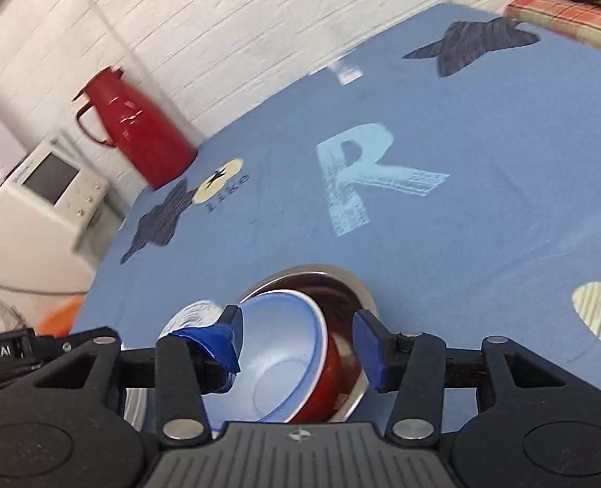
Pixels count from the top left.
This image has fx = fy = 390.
At what distance from the camera does the red thermos at (133, 135) appear? Answer in cm. Number only. -> 76.8
I'd like to know which is nearer the camera: pixel (290, 155) or pixel (501, 361). -> pixel (501, 361)
how far away is the steel bowl at (317, 276) from the camera in this shot
Answer in cm. Number only. -> 27.3
From where this photo was taken, how far away is the dark red bowl at (334, 381)? Answer in cm. Number only. -> 20.8
Range to pixel (191, 41)? Answer in cm. Number only. -> 75.3
Let me know the depth of pixel (297, 273). Answer in cm. Number only. -> 28.4
